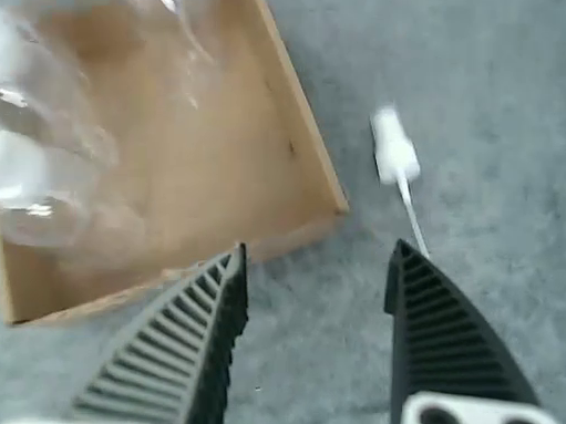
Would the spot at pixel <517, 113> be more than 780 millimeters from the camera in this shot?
No
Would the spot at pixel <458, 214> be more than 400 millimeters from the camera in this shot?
No
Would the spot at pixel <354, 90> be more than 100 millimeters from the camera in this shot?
Yes
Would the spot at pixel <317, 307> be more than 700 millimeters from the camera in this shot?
No
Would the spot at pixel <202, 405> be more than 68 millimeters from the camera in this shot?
Yes
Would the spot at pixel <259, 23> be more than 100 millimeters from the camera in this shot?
Yes
